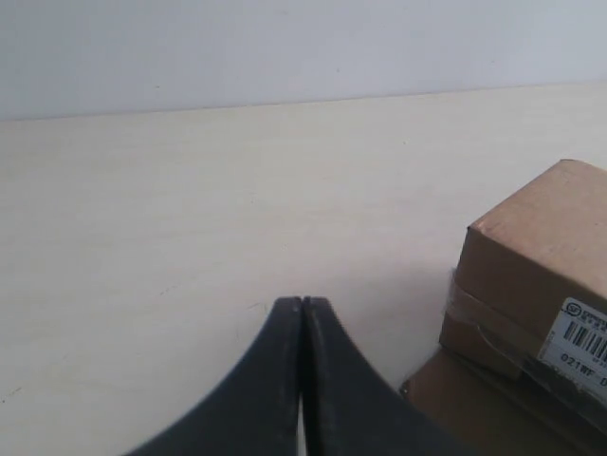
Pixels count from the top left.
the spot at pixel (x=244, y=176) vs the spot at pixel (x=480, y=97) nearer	the spot at pixel (x=244, y=176)
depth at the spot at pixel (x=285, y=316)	4.0 in
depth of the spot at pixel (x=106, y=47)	23.0 in
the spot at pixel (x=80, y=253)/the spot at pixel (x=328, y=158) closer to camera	the spot at pixel (x=80, y=253)
